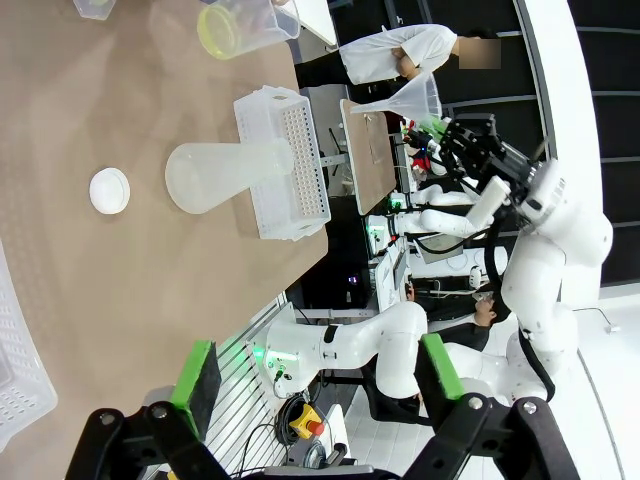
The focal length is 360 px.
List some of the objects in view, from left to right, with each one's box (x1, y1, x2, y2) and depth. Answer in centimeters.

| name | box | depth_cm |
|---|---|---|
| brown table | [0, 0, 327, 480] | 37.1 |
| white round lid | [89, 167, 130, 214] | 36.5 |
| white plastic basket | [234, 86, 331, 241] | 82.8 |
| red emergency stop button | [307, 421, 325, 436] | 92.7 |
| brown table | [340, 100, 396, 215] | 207.8 |

